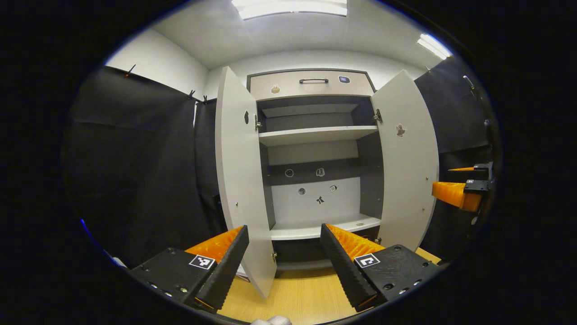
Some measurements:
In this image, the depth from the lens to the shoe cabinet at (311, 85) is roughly 48.0 centimetres.
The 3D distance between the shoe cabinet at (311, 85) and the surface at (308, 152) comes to 38.6 centimetres.
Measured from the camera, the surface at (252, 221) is 34.4 centimetres away.
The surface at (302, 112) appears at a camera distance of 68.9 centimetres.
